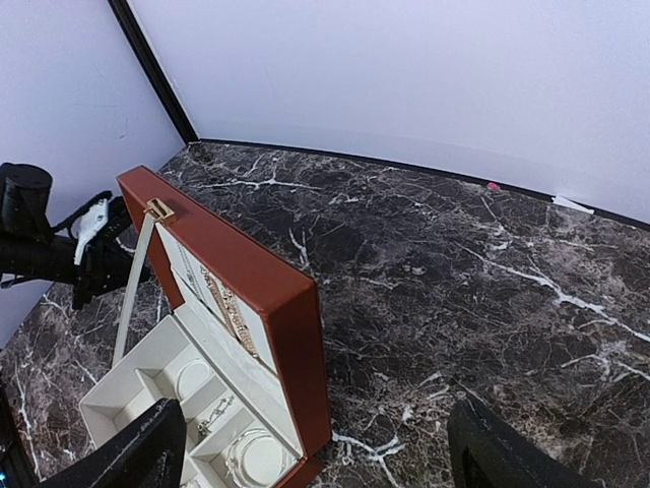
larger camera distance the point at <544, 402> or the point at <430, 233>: the point at <430, 233>
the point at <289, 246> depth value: 0.473 m
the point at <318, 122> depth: 0.585 m
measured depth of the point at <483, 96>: 0.381 m
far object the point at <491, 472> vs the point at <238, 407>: the point at <238, 407>
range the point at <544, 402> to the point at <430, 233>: 0.242 m
